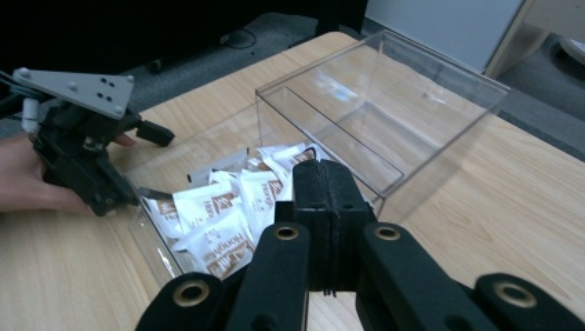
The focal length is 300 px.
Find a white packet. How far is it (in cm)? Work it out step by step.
Pixel: (220, 246)
Edges: (198, 262), (247, 229)
Size in the image = sqrt((247 - 198)^2 + (262 - 229)^2) = 59 px
Physical size ≈ 4.3 cm
Distance = focal length * physical size / size in the image = 300 * 4.3 / 59 = 21.9 cm
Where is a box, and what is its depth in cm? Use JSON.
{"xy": [384, 102], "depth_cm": 41.9}
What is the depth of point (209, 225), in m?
0.231
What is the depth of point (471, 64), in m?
1.389
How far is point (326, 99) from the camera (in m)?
0.363
